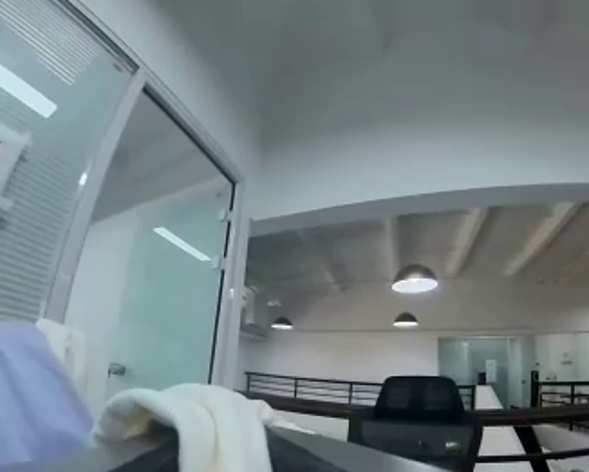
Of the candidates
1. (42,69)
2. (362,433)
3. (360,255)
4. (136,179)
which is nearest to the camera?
(42,69)

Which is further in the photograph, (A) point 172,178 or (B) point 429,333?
(B) point 429,333

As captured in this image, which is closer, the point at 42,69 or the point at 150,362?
the point at 42,69

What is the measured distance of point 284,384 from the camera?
6.762 m

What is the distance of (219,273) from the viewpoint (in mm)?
1551

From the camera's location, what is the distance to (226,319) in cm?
144.0

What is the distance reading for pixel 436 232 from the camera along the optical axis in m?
5.236

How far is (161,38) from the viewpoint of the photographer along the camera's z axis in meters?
1.237

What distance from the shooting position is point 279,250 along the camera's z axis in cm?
556.3

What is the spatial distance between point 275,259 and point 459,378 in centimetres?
559.6

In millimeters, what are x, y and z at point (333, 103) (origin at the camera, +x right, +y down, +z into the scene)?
(329, -1053, 2196)

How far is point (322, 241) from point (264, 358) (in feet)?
12.887

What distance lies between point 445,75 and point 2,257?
276.6 centimetres

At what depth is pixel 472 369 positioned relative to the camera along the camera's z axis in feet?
19.764

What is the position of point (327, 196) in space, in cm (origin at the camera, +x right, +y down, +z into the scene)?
(21.5, -25.5, 180.6)

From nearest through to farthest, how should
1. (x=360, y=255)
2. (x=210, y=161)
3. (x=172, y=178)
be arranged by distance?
1. (x=172, y=178)
2. (x=210, y=161)
3. (x=360, y=255)

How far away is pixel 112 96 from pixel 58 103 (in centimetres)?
25.9

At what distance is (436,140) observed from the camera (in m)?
1.751

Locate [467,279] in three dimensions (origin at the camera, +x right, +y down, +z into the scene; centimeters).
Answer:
(439.4, 93.3, 659.9)

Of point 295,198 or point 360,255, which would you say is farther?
point 360,255

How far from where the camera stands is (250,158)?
1997 millimetres

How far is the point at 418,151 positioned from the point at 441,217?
11.648 feet

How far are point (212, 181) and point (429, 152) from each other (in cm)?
135.8
